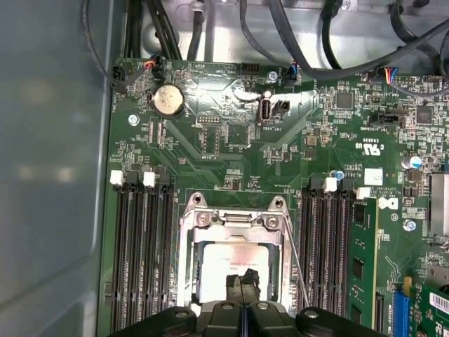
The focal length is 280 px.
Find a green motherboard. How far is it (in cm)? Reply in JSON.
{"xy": [242, 138], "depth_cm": 19.4}
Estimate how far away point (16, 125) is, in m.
0.107
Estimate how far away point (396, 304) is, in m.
0.188
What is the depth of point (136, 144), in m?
0.192
